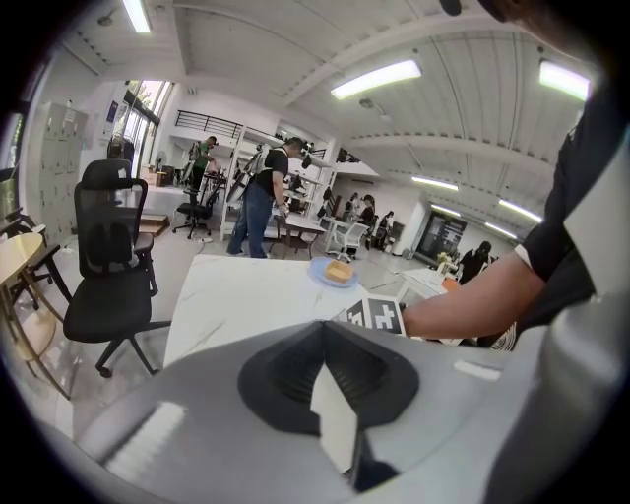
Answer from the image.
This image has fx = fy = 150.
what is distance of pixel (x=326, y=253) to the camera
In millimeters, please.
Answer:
Estimated at 3264 millimeters.
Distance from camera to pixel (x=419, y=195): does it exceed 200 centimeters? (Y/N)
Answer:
Y
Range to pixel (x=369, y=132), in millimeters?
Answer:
2705 millimeters from the camera.
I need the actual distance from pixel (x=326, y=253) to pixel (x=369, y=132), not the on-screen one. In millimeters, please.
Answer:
They're about 2937 millimeters apart.
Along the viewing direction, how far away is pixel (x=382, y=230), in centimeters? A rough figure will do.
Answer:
About 502 centimeters.
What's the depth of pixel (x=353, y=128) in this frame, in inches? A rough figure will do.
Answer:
Around 109 inches.
